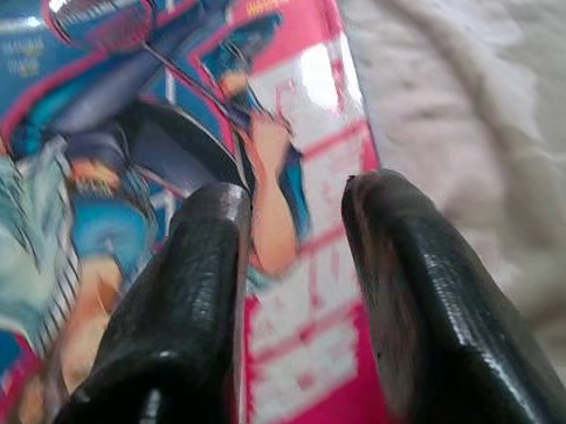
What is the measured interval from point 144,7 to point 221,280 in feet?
0.585

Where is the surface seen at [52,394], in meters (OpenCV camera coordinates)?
(-0.062, 0.049, 0.127)

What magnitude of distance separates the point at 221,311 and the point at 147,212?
0.325 ft

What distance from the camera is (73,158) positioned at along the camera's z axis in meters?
0.165

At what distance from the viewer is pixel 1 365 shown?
13.3 cm

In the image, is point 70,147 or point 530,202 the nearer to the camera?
point 530,202

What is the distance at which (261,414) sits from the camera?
0.409 feet

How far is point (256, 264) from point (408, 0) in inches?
5.24

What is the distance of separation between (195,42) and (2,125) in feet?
0.260

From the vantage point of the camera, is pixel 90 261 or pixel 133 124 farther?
pixel 133 124

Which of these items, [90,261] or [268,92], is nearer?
[90,261]

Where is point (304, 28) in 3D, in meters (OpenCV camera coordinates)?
(0.008, -0.075, 0.186)

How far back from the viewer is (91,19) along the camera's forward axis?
0.201 m

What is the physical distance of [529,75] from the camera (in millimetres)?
166

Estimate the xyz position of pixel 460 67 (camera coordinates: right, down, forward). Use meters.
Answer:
(0.067, -0.055, 0.172)

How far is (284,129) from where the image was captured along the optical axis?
0.539ft

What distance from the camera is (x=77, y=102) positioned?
0.177 metres

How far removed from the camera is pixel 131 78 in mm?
181

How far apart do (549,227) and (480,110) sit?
0.048 m

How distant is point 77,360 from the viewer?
131 millimetres

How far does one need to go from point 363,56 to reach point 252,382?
0.127 metres
